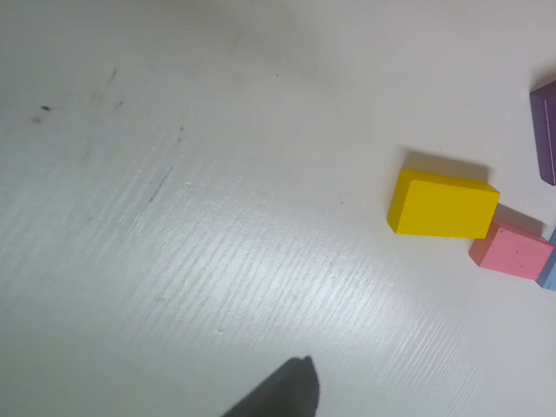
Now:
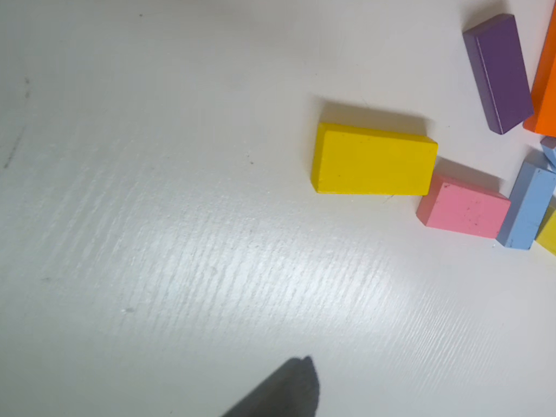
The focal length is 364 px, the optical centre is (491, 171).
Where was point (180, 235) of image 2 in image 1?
[273, 265]
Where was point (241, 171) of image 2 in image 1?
[332, 209]
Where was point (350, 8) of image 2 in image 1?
[441, 71]
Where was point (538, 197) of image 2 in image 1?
out of view
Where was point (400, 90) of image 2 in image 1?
[471, 142]
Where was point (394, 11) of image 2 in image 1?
[476, 74]
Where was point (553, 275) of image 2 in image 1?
out of view
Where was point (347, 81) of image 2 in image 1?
[429, 133]
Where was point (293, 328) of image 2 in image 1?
[350, 355]
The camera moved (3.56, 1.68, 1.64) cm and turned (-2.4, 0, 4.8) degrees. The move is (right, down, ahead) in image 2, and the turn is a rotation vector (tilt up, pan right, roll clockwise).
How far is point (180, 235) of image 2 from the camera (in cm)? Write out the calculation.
Same point in image 1: (273, 265)
Lens distortion: small, but non-square pixels can throw off triangulation
Depth ≈ 15.8 cm
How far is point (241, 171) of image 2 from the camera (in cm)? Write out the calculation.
Same point in image 1: (332, 209)
Lens distortion: small
With the camera's turn undone = (332, 209) rotated by (2.4, 0, -4.8) degrees = (336, 207)
Shift in x = 336 - 241 = 95 px
Pixels from centre = 336 - 491 = -155 px
Depth = (focal length * move right - pixels from centre * move ahead) / shift = (364 * 3.56 - (-155) * 1.64) / 95 = (1295.84 - (-254.2)) / 95 = 1550.04 / 95 = 16.3 cm
